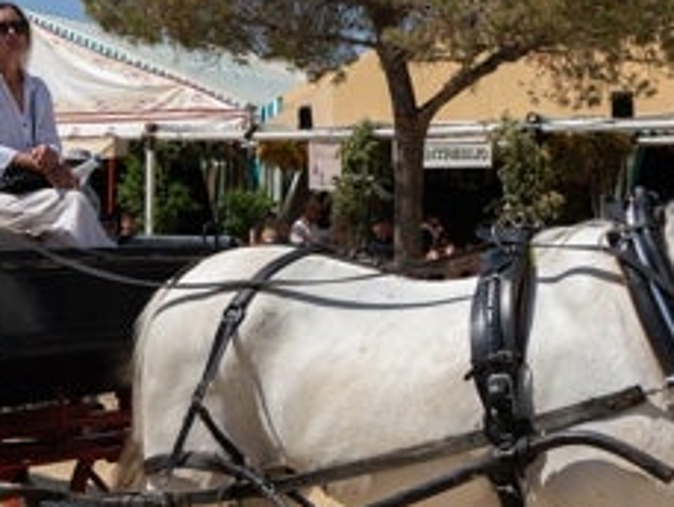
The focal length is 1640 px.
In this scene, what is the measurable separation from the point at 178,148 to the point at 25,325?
608 inches

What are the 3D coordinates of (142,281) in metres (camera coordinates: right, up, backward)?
(-0.64, -0.09, -5.36)

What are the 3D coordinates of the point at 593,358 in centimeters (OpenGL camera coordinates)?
(63, -26, -416)

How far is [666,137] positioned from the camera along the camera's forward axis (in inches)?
653

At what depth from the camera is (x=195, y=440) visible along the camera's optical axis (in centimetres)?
490

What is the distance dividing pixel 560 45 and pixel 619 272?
11.9 meters

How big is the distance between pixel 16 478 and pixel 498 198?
15175 millimetres

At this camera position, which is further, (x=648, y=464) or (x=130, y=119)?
(x=130, y=119)

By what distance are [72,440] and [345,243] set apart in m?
12.9

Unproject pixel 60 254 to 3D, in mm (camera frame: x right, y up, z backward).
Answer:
(-931, -5, -5462)

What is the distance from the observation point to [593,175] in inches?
710

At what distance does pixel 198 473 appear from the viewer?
488 cm

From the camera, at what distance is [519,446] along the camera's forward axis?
13.4ft

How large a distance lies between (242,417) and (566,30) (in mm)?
10977

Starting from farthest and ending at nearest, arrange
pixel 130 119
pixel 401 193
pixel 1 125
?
pixel 130 119, pixel 401 193, pixel 1 125

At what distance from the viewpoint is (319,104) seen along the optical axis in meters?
21.6

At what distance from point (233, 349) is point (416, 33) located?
10928 mm

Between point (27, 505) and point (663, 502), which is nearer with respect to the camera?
point (663, 502)

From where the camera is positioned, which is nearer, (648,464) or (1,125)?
(648,464)

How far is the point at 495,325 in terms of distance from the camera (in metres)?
4.21

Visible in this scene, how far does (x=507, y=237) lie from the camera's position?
4401 mm

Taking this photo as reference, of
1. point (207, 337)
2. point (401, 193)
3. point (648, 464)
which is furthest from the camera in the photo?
point (401, 193)

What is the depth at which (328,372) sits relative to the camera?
15.2ft
